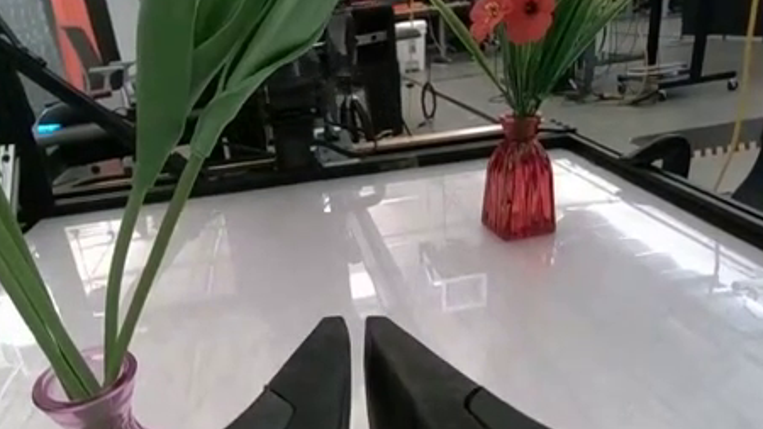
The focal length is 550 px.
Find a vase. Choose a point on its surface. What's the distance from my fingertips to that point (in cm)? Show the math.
Where the fingertips would meet: pixel (357, 343), depth ≈ 10.9 cm
Vase: pixel (517, 206), depth ≈ 48.4 cm
Forward = object depth - fingertip depth = 48.4 - 10.9 = 37.5 cm
Right of the fingertips ≈ 17.8 cm
Down from the fingertips ≈ -5.7 cm
Total distance = √(forward² + right² + down²) = √(37.5² + 17.8² + (-5.7)²) = 41.9 cm
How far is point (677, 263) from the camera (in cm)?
40.7
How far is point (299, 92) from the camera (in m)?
0.697
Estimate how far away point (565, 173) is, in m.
0.591
